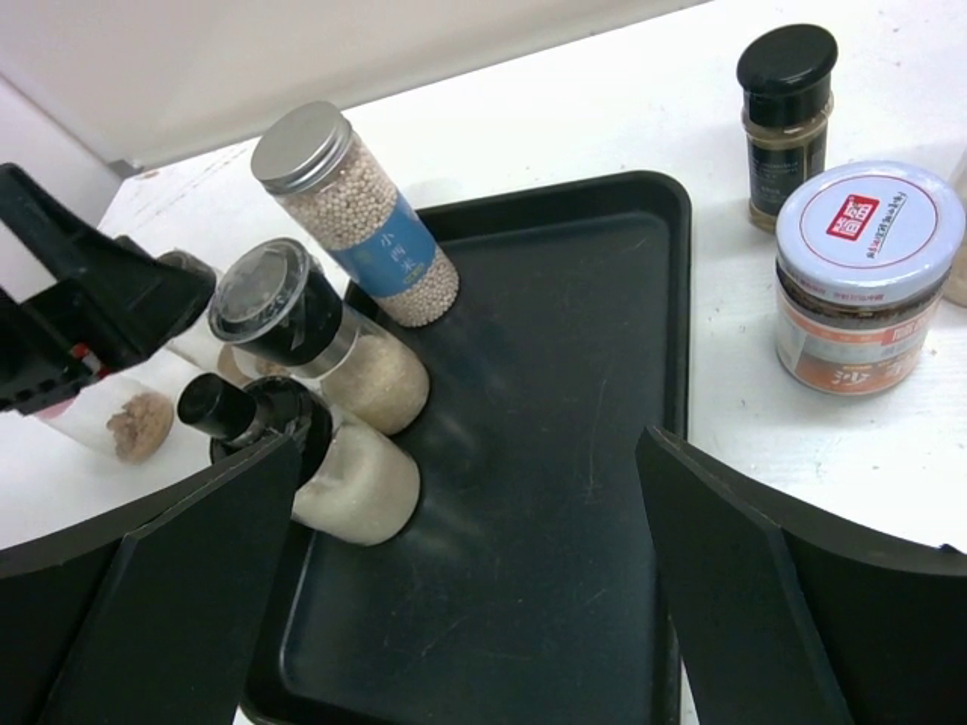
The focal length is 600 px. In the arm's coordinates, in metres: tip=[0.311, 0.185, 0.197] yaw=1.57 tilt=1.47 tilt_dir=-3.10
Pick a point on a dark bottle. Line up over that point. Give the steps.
Dark bottle: pixel (787, 67)
Going straight down, the gripper lands at: (630, 593)
Offset right in the image ≈ 0.125 m
Offset up in the image ≈ 0.189 m
Image right, in the arm's axes = (cos(yaw), sin(yaw)) = (cos(1.57), sin(1.57)) = (0.001, 1.000)
Image up, in the arm's axes = (-sin(yaw), cos(yaw)) = (-1.000, 0.001)
Move = offset right × image right + offset up × image up = 0.125 × (0.001, 1.000) + 0.189 × (-1.000, 0.001) = (-0.189, 0.125) m
Goal = tip + move = (0.311, 0.185) + (-0.189, 0.125) = (0.122, 0.310) m
Distance to move = √((-0.189)² + 0.125²) = 0.227 m
Lined up to begin with (within 0.02 m)? 0.227 ≥ 0.02, so no
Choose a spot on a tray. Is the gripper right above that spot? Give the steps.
Tray: pixel (511, 607)
Going straight down, the gripper lands at: (630, 593)
Offset right in the image ≈ -0.061 m
Offset up in the image ≈ -0.001 m
Image right, in the arm's axes = (cos(yaw), sin(yaw)) = (cos(1.57), sin(1.57)) = (0.001, 1.000)
Image up, in the arm's axes = (-sin(yaw), cos(yaw)) = (-1.000, 0.001)
Move = offset right × image right + offset up × image up = -0.061 × (0.001, 1.000) + (-0.001) × (-1.000, 0.001) = (0.001, -0.061) m
Goal = tip + move = (0.311, 0.185) + (0.001, -0.061) = (0.312, 0.124) m
Distance to move = √(0.001² + (-0.061)²) = 0.061 m
Lined up (within 0.02 m)? 0.061 ≥ 0.02, so no
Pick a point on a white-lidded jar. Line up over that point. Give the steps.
White-lidded jar: pixel (871, 230)
Going straight down, the gripper lands at: (630, 593)
Offset right in the image ≈ 0.127 m
Offset up in the image ≈ 0.096 m
Image right, in the arm's axes = (cos(yaw), sin(yaw)) = (cos(1.57), sin(1.57)) = (0.001, 1.000)
Image up, in the arm's axes = (-sin(yaw), cos(yaw)) = (-1.000, 0.001)
Move = offset right × image right + offset up × image up = 0.127 × (0.001, 1.000) + 0.096 × (-1.000, 0.001) = (-0.096, 0.127) m
Goal = tip + move = (0.311, 0.185) + (-0.096, 0.127) = (0.215, 0.312) m
Distance to move = √((-0.096)² + 0.127²) = 0.159 m
Lined up to begin with (within 0.02 m)? 0.159 ≥ 0.02, so no
